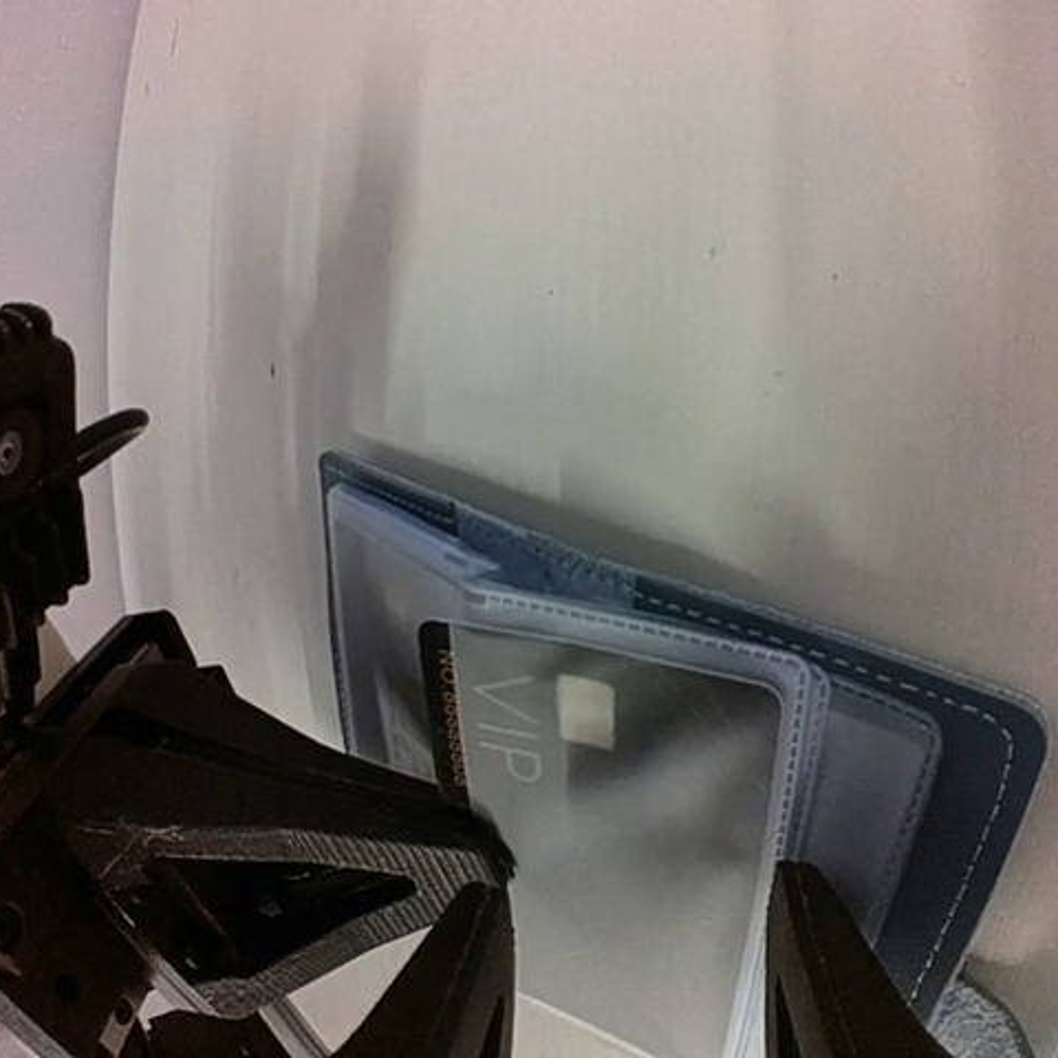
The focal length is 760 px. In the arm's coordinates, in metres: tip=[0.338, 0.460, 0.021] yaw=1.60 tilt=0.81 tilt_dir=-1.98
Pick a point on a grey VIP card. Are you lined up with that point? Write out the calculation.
Grey VIP card: at (642, 816)
Going straight down, the gripper lands at: (681, 877)
Offset right in the picture ~ -0.007 m
Offset up in the picture ~ 0.008 m
Picture right, in the arm's axes = (cos(yaw), sin(yaw)) = (cos(1.60), sin(1.60)) = (-0.029, 1.000)
Picture up, in the arm's axes = (-sin(yaw), cos(yaw)) = (-1.000, -0.029)
Move = offset right * picture right + offset up * picture up = -0.007 * (-0.029, 1.000) + 0.008 * (-1.000, -0.029) = (-0.008, -0.007) m
Goal = tip + move = (0.338, 0.460) + (-0.008, -0.007) = (0.330, 0.453) m
Distance to move = sqrt((-0.008)**2 + (-0.007)**2) = 0.011 m
Lined up (within 0.02 m)? 0.011 < 0.02, so yes
